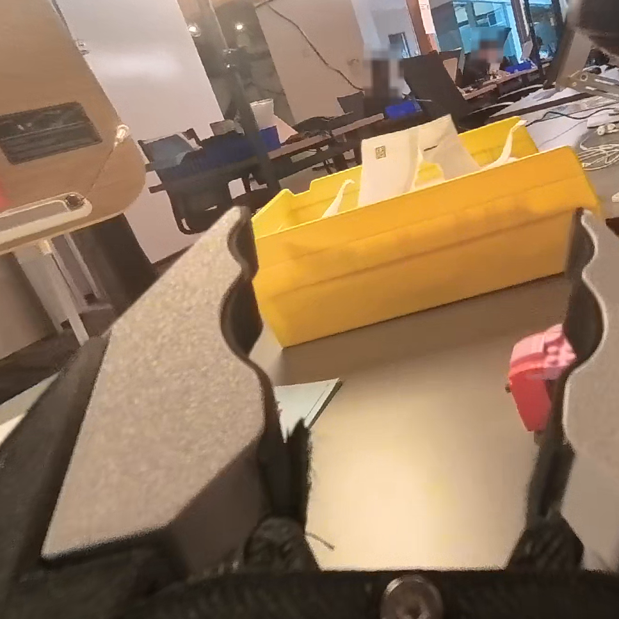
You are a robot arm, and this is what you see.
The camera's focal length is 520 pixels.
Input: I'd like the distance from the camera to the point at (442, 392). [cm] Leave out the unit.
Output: 30.5
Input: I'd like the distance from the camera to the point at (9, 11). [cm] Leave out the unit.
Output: 46.9
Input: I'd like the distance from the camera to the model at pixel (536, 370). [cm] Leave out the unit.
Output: 21.8
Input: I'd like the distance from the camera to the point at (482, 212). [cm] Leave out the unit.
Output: 36.5
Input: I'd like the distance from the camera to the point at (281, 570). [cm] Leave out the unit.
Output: 6.1
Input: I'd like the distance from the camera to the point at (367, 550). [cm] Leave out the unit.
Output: 22.3
